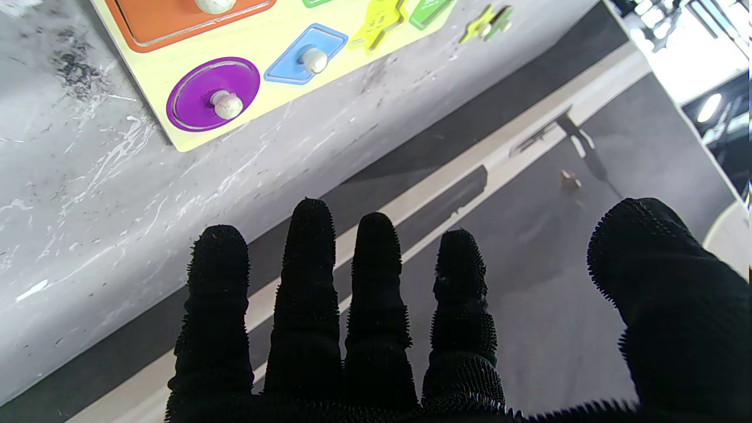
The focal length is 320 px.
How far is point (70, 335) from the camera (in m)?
0.314
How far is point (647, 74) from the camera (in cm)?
87.3
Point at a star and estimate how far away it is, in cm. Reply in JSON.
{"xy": [377, 19], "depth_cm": 19.5}
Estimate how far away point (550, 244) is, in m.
0.664
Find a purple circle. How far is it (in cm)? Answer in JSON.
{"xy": [228, 74], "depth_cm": 15.3}
